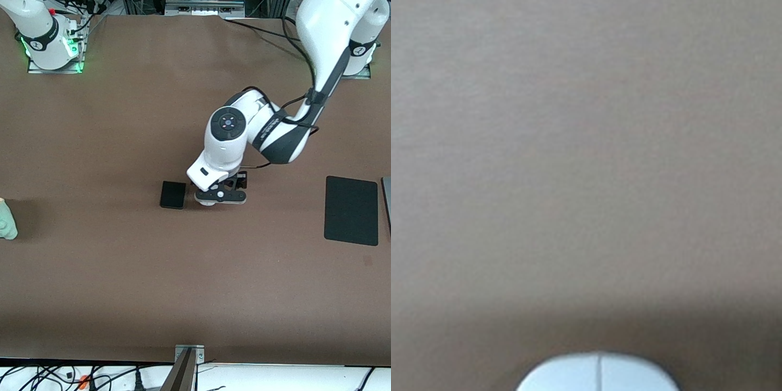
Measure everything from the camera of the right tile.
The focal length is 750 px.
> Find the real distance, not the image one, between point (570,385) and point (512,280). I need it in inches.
1.5 in
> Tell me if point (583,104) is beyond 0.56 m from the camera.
no
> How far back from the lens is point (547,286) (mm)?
240 mm
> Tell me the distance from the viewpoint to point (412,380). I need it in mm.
237 mm
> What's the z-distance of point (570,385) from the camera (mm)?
227 mm
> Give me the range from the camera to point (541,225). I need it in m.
0.240 m
